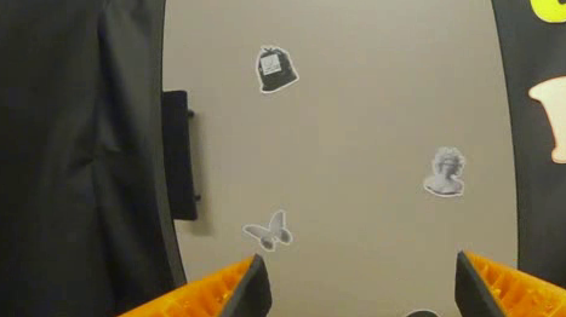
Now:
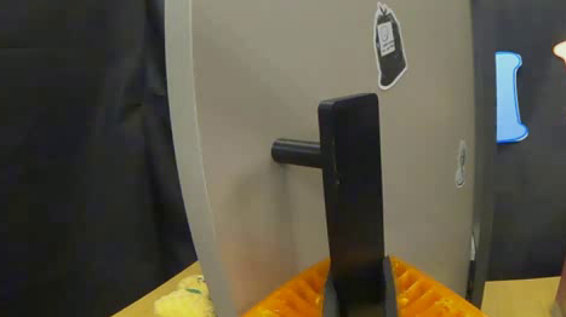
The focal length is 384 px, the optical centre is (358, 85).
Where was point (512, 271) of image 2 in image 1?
hidden
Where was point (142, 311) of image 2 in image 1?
out of view
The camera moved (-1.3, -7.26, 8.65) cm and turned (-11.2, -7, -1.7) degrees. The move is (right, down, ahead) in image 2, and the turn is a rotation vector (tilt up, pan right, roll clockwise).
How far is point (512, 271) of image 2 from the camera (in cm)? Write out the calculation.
Match in image 1: hidden, so can't triangulate
Depth ≈ 94.4 cm
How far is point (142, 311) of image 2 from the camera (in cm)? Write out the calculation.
Match in image 1: out of view, so can't triangulate
Depth ≈ 54.7 cm
